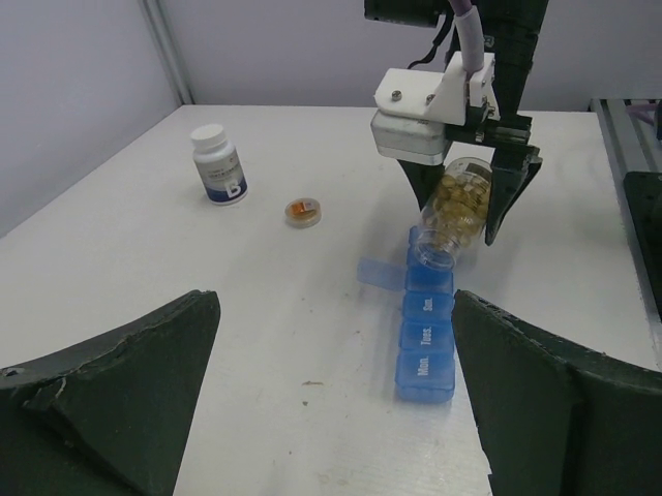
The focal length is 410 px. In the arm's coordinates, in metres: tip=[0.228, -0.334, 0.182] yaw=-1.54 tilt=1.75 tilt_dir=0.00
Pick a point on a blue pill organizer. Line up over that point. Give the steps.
Blue pill organizer: at (426, 342)
Where the gripper would land: (369, 478)
Gap right in the image ≈ 0.049 m
Gap up in the image ≈ 0.081 m
Image right, in the arm's axes = (cos(yaw), sin(yaw)) = (cos(-1.54), sin(-1.54)) = (0.031, -1.000)
Image up, in the arm's axes = (-sin(yaw), cos(yaw)) = (1.000, 0.031)
Move = gap right × image right + gap up × image up = 0.049 × (0.031, -1.000) + 0.081 × (1.000, 0.031) = (0.083, -0.046) m
Target = tip + move = (0.228, -0.334) + (0.083, -0.046) = (0.311, -0.380) m
Length of the move = √(0.083² + (-0.046)²) = 0.095 m
Lined up before the move (within 0.02 m)? 0.095 ≥ 0.02, so no
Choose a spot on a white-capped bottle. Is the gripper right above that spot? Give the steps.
White-capped bottle: at (218, 164)
Where the gripper would land: (369, 478)
Gap right in the image ≈ -0.147 m
Gap up in the image ≈ 0.317 m
Image right, in the arm's axes = (cos(yaw), sin(yaw)) = (cos(-1.54), sin(-1.54)) = (0.031, -1.000)
Image up, in the arm's axes = (-sin(yaw), cos(yaw)) = (1.000, 0.031)
Move = gap right × image right + gap up × image up = -0.147 × (0.031, -1.000) + 0.317 × (1.000, 0.031) = (0.312, 0.157) m
Target = tip + move = (0.228, -0.334) + (0.312, 0.157) = (0.540, -0.177) m
Length of the move = √(0.312² + 0.157²) = 0.349 m
Lined up (within 0.02 m)? 0.349 ≥ 0.02, so no
